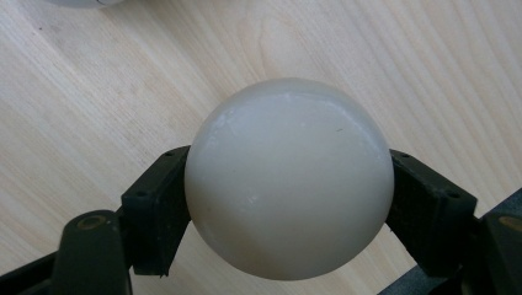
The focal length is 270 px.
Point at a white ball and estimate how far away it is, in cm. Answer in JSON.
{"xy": [288, 171], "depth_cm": 7.5}
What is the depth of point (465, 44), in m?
0.17
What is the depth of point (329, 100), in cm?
7.4
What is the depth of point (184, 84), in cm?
16.2
